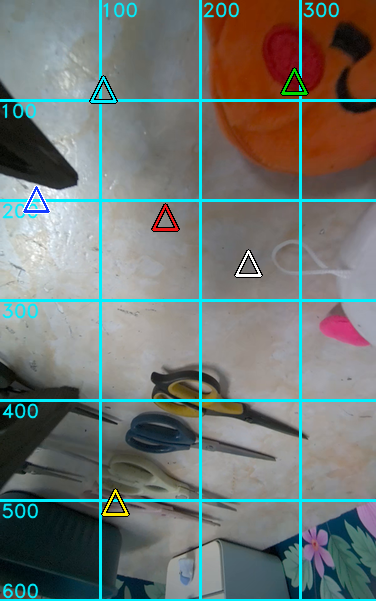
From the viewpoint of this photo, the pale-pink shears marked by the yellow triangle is 0.319 meters away.
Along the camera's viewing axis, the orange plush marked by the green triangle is 0.069 meters out.
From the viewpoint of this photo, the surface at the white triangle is 0.150 meters away.
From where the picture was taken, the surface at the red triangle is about 0.139 meters away.
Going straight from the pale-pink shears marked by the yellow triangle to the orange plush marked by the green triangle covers 0.484 meters.
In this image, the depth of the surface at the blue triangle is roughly 0.138 meters.
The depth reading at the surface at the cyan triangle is 0.112 meters.
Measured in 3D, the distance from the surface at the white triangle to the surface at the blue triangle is 0.140 meters.
